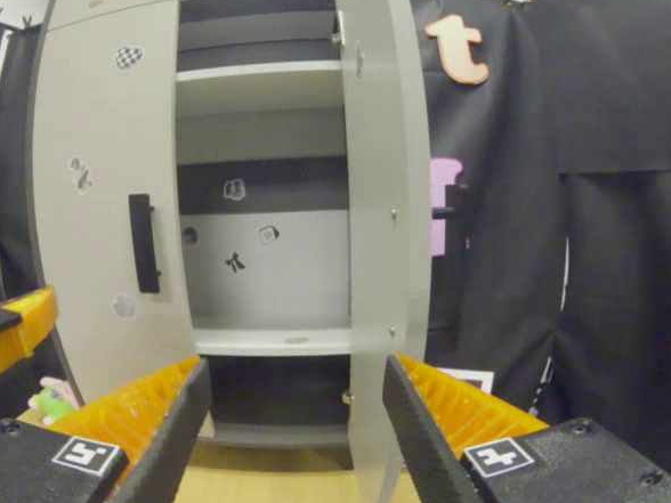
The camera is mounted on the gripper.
farther object (the point at (444,447) | the point at (269,280)) = point at (269,280)
depth of the point at (339,50) (inches) = 17.5
farther from lens, the point at (543,392) or the point at (395,245) = point at (543,392)
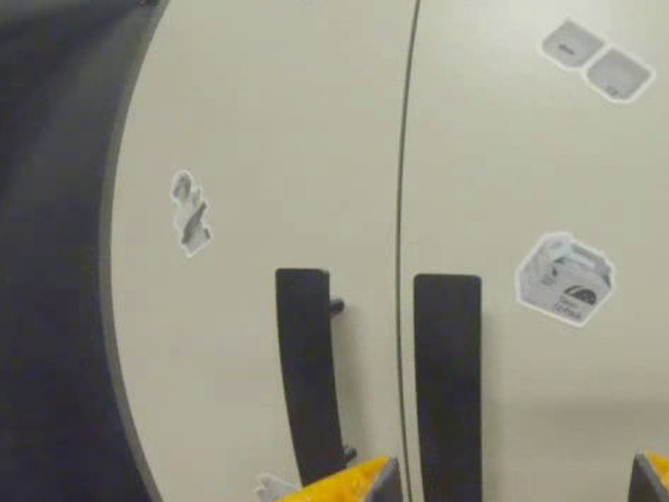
farther object (the point at (352,429) | the point at (335,485)) = point at (352,429)
depth of the point at (634,207) (inches) = 7.1
farther from lens, the point at (591,144) or the point at (234,228) = point at (234,228)
